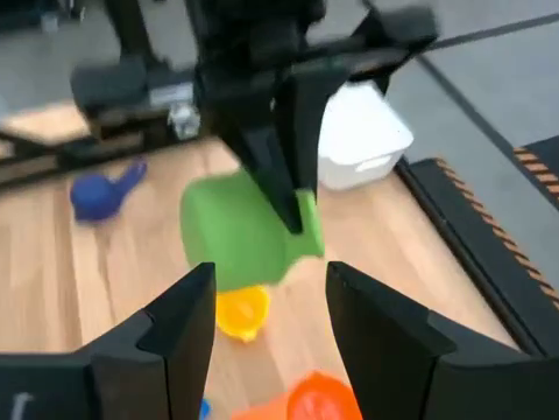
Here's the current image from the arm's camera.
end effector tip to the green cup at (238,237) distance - 0.102 meters.
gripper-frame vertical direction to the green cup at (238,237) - Down.
